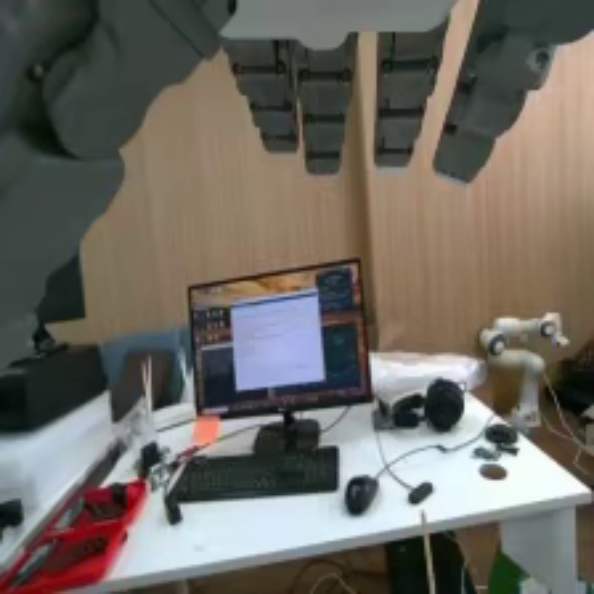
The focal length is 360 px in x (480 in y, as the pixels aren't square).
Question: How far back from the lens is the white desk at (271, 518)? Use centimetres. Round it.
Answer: roughly 81 centimetres

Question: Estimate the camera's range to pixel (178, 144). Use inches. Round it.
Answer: roughly 103 inches

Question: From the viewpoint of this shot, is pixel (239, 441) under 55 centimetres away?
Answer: no

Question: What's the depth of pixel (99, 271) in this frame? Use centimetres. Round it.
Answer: roughly 261 centimetres

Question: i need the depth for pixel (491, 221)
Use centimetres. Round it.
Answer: roughly 258 centimetres

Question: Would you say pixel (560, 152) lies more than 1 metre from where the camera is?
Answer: yes

